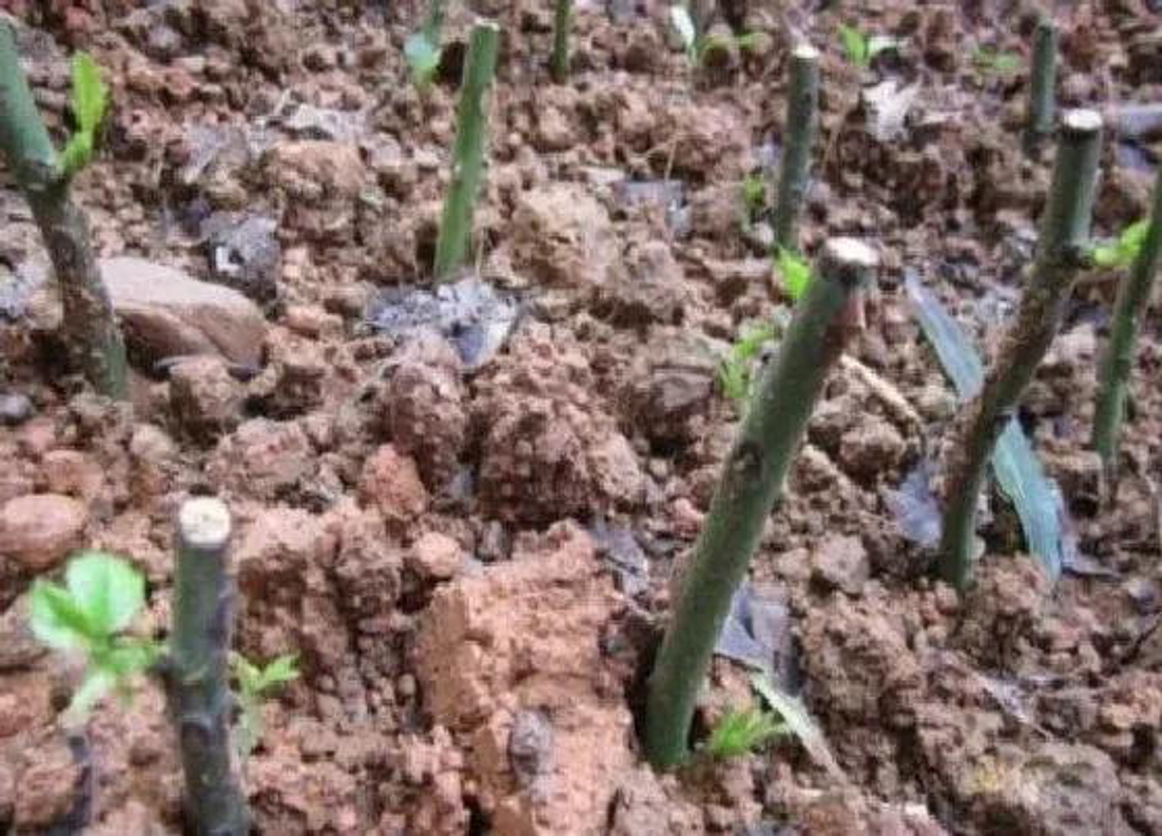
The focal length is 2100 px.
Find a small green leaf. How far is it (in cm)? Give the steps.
Position in the image: (797, 722)
Edge pixels: (756, 675), (841, 774)
Span in pixels = √((841 − 756)² + (774 − 675)²) = 130 px
True span ≈ 2.9 cm
Distance from the camera = focal length × true span / span in pixels = 2100 × 2.9 / 130 = 46.8 cm
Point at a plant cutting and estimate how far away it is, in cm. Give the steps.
Position in the image: (752, 492)
Edge pixels: (648, 758), (851, 239)
Span in pixels = √((851 − 648)² + (758 − 239)²) = 557 px
True span ≈ 10.6 cm
Distance from the camera = focal length × true span / span in pixels = 2100 × 10.6 / 557 = 40.0 cm
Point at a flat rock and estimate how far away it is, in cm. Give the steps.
Position in the image: (181, 314)
Edge pixels: (106, 285), (260, 343)
Span in pixels = √((260 − 106)² + (343 − 285)²) = 165 px
True span ≈ 4.0 cm
Distance from the camera = focal length × true span / span in pixels = 2100 × 4.0 / 165 = 50.9 cm
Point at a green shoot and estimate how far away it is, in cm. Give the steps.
Position in the image: (94, 625)
Edge pixels: (84, 552), (104, 695)
Span in pixels = √((104 − 84)² + (695 − 552)²) = 144 px
True span ≈ 2.5 cm
Distance from the camera = focal length × true span / span in pixels = 2100 × 2.5 / 144 = 36.5 cm
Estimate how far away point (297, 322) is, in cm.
53.1
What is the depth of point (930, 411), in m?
0.549
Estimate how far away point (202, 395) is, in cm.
49.3
